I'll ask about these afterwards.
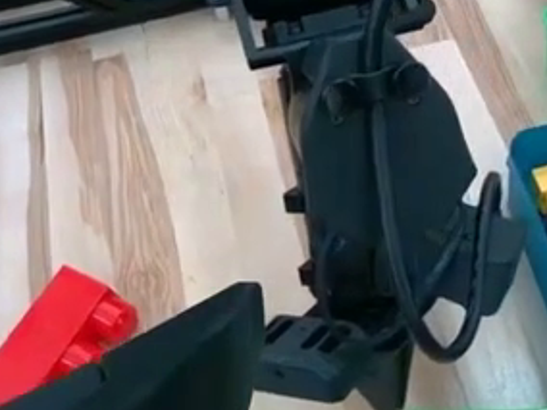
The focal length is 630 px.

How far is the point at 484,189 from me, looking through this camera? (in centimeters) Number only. 30.9
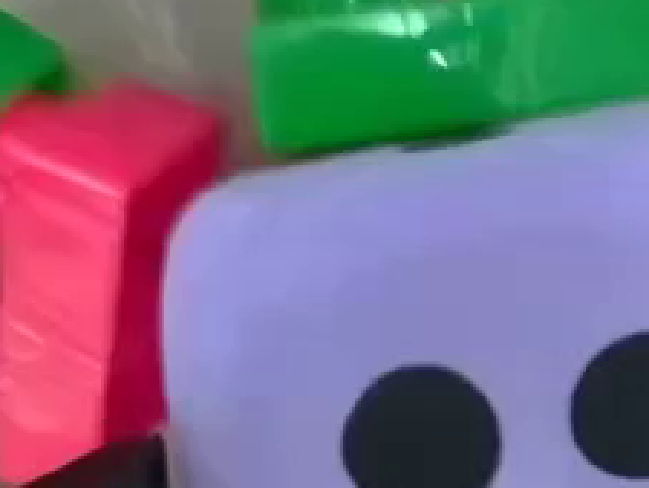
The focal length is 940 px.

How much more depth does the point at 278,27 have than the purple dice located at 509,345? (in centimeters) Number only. 3.1
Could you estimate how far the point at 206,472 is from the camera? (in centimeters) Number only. 10.5
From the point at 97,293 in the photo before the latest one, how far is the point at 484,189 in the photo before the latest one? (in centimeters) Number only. 26.2
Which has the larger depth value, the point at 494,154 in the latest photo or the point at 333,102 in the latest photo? point at 333,102 in the latest photo
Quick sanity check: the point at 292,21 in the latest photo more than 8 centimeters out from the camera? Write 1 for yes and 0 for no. 1
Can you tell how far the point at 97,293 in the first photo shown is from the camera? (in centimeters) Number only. 43.6
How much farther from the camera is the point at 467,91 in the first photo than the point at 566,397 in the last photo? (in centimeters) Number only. 40.1
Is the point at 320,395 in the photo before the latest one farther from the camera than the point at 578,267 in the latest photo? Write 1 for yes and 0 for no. 1
